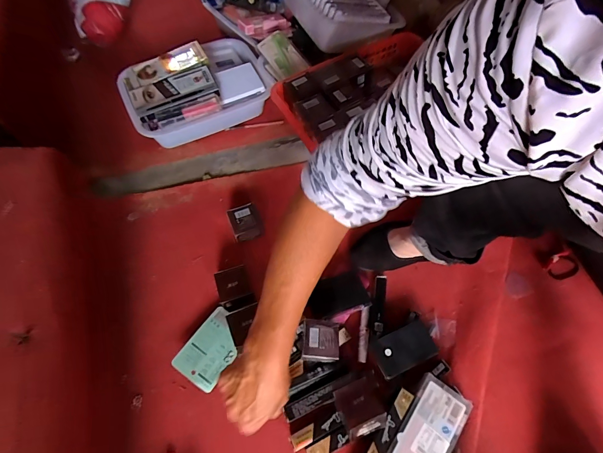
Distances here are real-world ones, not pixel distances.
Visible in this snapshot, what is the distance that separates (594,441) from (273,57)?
2.861 ft

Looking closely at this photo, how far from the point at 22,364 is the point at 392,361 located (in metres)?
0.47

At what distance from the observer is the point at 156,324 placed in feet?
1.74

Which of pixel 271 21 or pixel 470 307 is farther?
pixel 271 21

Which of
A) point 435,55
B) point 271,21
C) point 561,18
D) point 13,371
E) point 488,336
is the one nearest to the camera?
point 561,18

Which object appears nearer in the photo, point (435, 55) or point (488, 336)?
point (435, 55)

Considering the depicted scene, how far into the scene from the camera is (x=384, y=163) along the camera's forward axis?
9.56 inches

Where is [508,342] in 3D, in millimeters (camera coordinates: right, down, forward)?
(348, 194, 543)

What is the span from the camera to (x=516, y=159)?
0.19m

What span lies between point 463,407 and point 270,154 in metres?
0.55

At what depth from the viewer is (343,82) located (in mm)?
579

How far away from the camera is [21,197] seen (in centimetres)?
44.6

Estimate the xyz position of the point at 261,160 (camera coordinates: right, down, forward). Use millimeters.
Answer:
(-84, -138, 677)

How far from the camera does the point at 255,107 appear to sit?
2.223 ft

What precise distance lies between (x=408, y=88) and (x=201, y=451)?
0.52m

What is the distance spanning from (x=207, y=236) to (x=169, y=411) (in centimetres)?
28.5

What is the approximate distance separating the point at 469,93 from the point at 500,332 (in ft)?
1.68

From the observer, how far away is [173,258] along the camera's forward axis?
58.7cm

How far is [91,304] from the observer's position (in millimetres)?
499

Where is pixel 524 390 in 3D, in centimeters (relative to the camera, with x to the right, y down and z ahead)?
(35.6, 26.1, 51.4)

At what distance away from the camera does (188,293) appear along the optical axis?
1.830ft

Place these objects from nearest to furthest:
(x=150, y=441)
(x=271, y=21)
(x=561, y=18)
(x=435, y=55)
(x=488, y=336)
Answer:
(x=561, y=18) < (x=435, y=55) < (x=150, y=441) < (x=488, y=336) < (x=271, y=21)

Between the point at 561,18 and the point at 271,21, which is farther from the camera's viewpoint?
the point at 271,21
